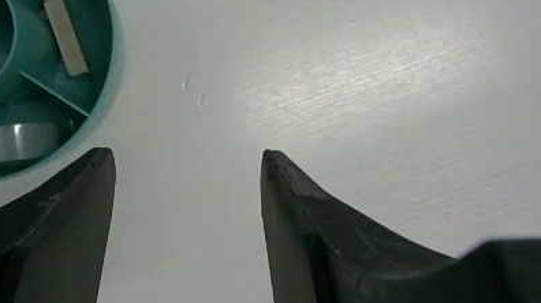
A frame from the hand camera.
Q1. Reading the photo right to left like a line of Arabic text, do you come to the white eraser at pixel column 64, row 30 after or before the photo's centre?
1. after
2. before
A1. 1. after

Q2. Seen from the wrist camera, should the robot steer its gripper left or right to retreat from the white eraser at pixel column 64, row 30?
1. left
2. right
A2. 2. right

